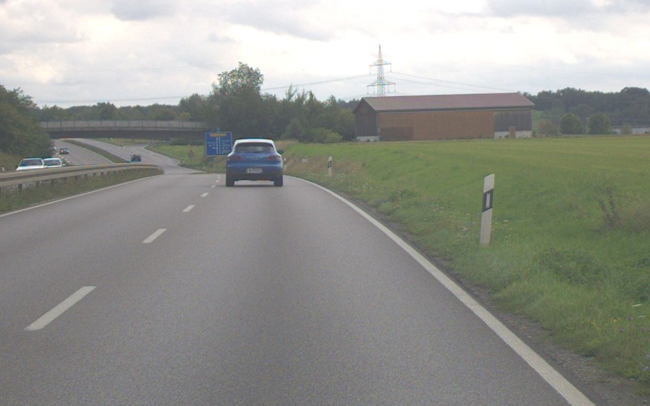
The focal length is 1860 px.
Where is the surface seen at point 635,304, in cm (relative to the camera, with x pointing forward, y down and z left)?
(1531, 82, -255)

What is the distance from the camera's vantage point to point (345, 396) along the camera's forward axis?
1094 centimetres

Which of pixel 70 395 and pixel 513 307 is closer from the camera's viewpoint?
pixel 70 395

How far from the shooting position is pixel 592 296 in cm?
1594

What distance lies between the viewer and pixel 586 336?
1407 cm

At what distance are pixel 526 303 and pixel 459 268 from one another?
4450mm

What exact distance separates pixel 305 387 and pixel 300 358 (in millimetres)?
1500

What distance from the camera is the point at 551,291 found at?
16.6 metres

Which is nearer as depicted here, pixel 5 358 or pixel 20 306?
pixel 5 358

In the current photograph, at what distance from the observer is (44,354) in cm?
1300

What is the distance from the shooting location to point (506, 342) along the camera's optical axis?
13541mm

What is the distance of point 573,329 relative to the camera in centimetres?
1439

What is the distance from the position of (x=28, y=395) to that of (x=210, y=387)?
1107mm

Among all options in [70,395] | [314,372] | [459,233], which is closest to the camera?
[70,395]

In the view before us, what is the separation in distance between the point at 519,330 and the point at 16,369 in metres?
4.26

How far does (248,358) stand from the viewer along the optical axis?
42.1ft

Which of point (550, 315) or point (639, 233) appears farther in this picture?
point (639, 233)

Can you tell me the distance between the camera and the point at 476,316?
15.6m

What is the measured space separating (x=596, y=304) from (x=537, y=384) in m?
4.10

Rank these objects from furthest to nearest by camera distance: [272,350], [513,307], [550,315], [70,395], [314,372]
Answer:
[513,307] > [550,315] > [272,350] > [314,372] > [70,395]

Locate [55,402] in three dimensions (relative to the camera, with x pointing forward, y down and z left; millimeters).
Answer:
(10679, 1133, 1542)

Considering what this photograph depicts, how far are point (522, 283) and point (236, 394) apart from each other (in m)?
7.52

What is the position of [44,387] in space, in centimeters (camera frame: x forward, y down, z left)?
(1108, 109, 167)
